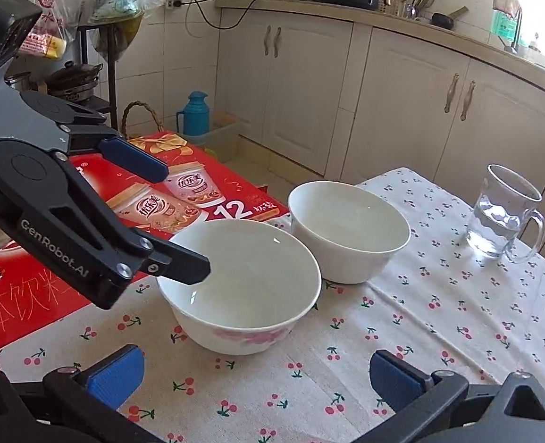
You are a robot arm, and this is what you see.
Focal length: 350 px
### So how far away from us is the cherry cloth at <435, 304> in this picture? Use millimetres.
295 millimetres.

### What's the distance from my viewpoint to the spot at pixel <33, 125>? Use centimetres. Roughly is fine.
14 centimetres.

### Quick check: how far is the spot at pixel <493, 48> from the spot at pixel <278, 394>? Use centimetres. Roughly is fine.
109 centimetres.

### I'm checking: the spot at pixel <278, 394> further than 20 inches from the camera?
No.

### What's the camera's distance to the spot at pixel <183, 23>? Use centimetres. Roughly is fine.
145 centimetres.

